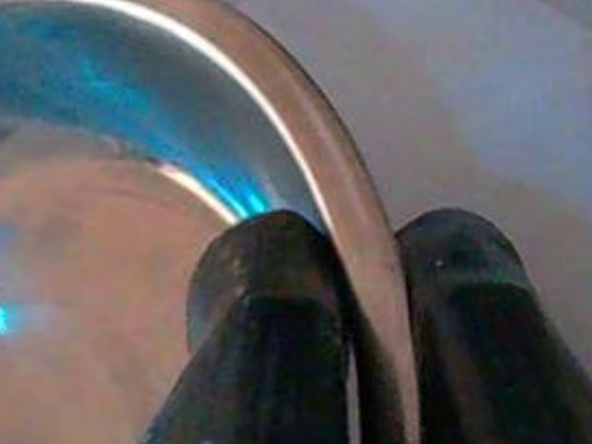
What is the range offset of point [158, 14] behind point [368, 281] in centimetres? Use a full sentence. The extra depth of point [158, 14] over point [368, 281] is 3.4 cm.
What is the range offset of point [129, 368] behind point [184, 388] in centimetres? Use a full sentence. The extra depth of point [129, 368] over point [184, 388] is 6.1 cm.
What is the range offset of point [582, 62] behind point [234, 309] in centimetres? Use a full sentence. The extra depth of point [582, 62] over point [234, 309] is 4.0 cm.
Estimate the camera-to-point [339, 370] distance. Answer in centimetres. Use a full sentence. From the viewpoint of this photo, point [339, 370] is 7.1 cm away.
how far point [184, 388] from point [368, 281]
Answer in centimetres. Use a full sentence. The actual distance between point [184, 388] and point [368, 281] is close to 2.0 cm.
